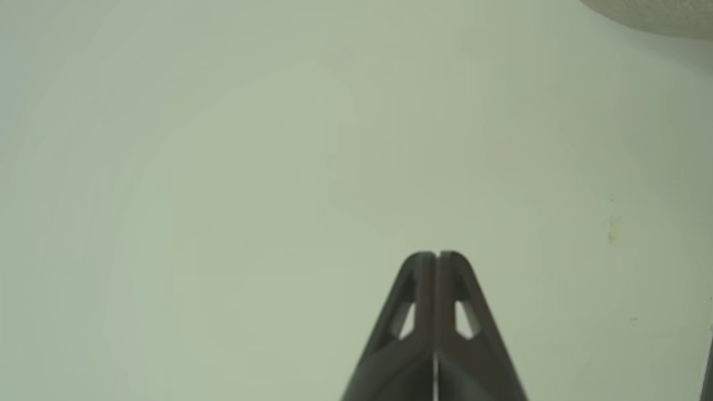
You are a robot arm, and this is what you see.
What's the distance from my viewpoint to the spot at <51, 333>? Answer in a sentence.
From the viewpoint of this photo, the spot at <51, 333> is 25.9 inches away.
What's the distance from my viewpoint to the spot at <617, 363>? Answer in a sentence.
From the viewpoint of this photo, the spot at <617, 363> is 27.1 inches away.
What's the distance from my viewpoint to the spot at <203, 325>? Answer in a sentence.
From the viewpoint of this photo, the spot at <203, 325> is 26.0 inches away.
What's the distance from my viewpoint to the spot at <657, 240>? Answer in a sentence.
From the viewpoint of this photo, the spot at <657, 240> is 24.7 inches away.
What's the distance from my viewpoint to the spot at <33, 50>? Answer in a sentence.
From the viewpoint of this photo, the spot at <33, 50> is 21.9 inches away.
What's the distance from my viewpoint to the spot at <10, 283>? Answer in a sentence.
From the viewpoint of this photo, the spot at <10, 283> is 25.0 inches away.
